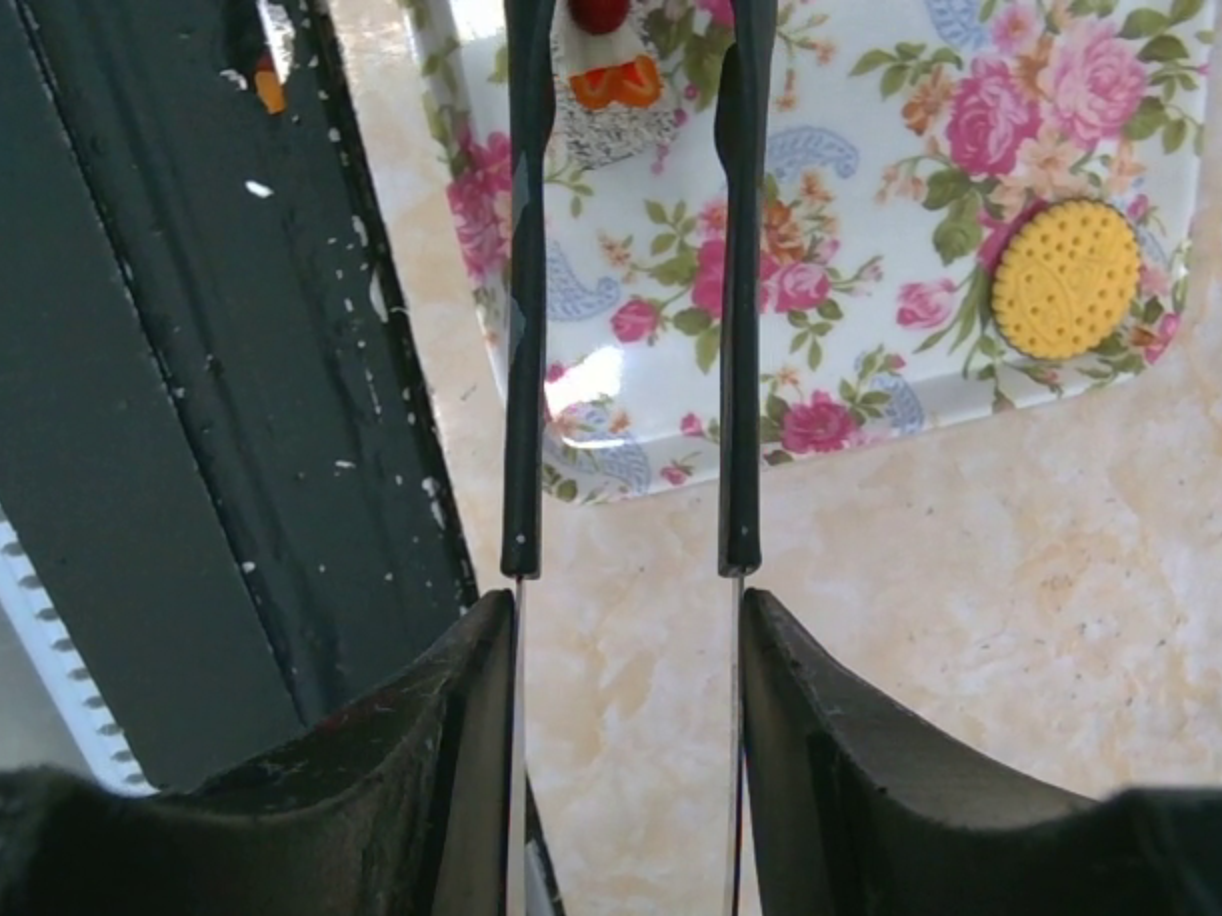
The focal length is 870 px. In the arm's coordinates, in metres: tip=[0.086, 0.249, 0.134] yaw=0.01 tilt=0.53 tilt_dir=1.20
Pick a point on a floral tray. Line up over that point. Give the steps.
Floral tray: pixel (965, 111)
Where the gripper would land: (555, 406)
Error right in the image ≈ 0.118 m
Error up in the image ≈ 0.083 m
Image right, in the arm's axes = (cos(yaw), sin(yaw)) = (cos(0.01), sin(0.01)) = (1.000, 0.010)
Image up, in the arm's axes = (-sin(yaw), cos(yaw)) = (-0.010, 1.000)
Move = error right × image right + error up × image up = 0.118 × (1.000, 0.010) + 0.083 × (-0.010, 1.000) = (0.117, 0.084) m
Target = tip + move = (0.086, 0.249) + (0.117, 0.084) = (0.203, 0.333) m
Length of the move = √(0.117² + 0.084²) = 0.144 m
Lined up to begin with (within 0.02 m)? 0.144 ≥ 0.02, so no
